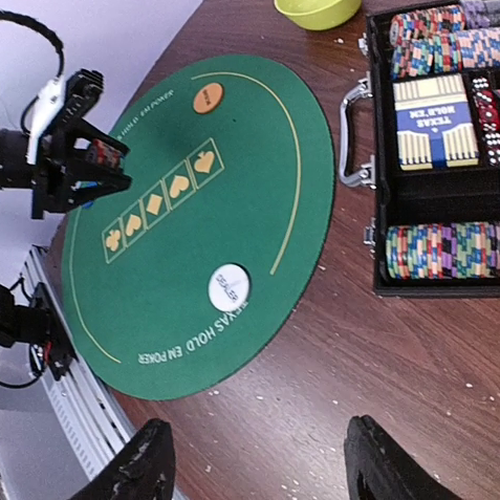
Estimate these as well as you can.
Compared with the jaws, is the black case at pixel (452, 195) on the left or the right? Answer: Right.
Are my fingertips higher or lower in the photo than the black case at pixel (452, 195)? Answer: Lower.
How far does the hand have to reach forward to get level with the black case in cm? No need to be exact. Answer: 19 cm.
